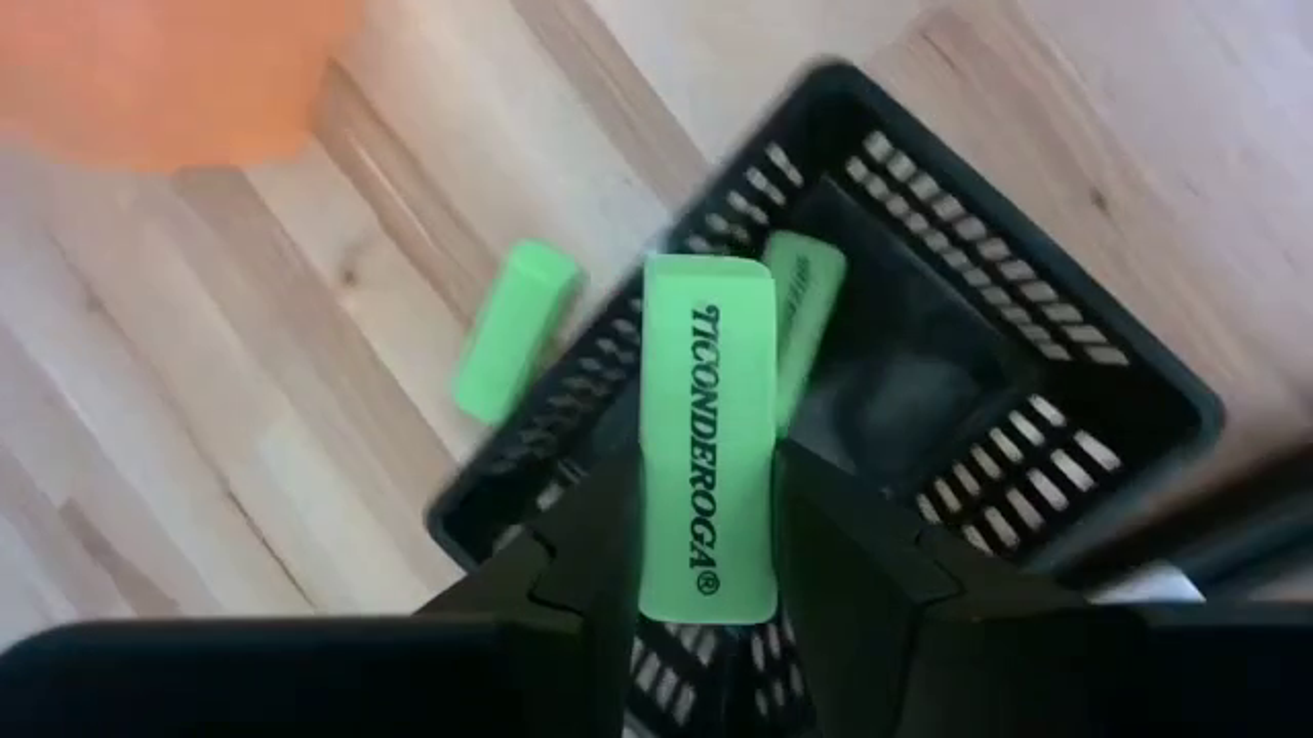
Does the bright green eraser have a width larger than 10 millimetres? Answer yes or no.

Yes.

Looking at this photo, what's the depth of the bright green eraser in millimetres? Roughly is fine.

101 millimetres.

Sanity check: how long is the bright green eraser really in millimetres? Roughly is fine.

56 millimetres.

